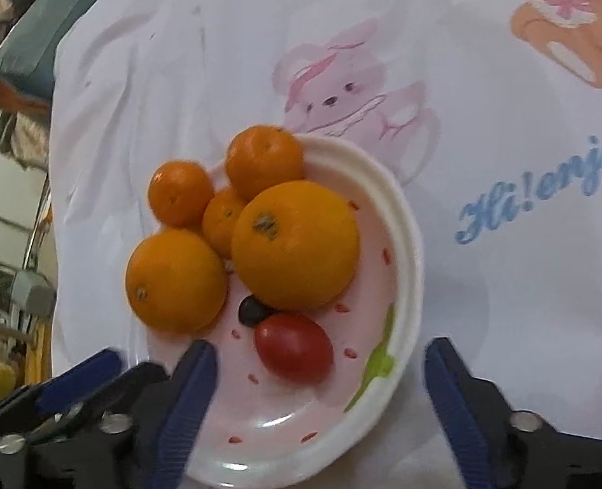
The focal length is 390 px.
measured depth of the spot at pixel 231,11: 31.5 cm
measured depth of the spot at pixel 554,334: 11.8 cm
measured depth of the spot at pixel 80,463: 6.2 cm
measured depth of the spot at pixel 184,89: 33.7 cm
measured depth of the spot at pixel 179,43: 38.6 cm
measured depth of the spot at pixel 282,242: 16.7 cm
